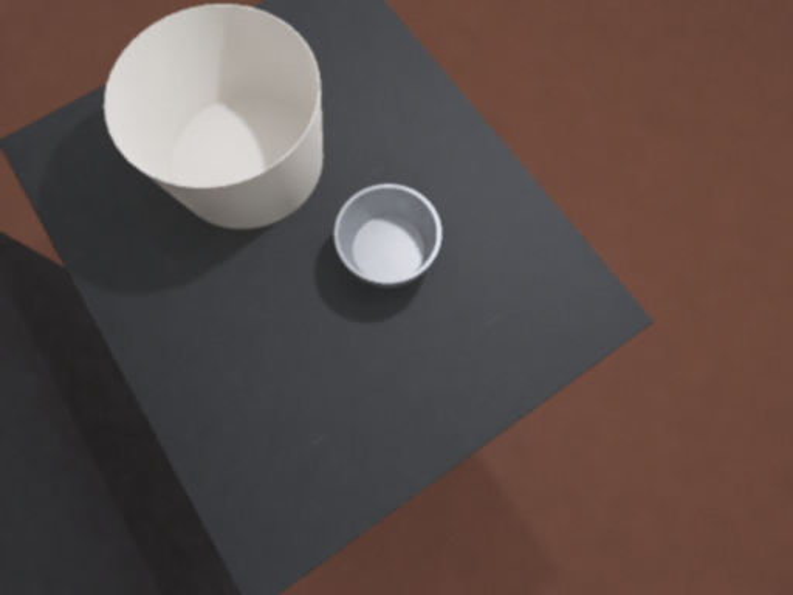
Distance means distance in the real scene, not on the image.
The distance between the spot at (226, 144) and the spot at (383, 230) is 10.5 inches.
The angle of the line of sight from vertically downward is 16 degrees.
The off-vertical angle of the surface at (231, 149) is 90 degrees.
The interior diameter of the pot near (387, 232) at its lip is 5.0 inches.
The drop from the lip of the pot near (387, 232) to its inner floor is 2.2 inches.
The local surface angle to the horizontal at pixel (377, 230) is 0 degrees.
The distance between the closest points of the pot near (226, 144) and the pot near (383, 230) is 2.6 inches.
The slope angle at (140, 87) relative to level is 84 degrees.
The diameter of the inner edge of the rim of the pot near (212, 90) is 9.9 inches.
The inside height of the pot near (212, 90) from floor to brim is 5.9 inches.
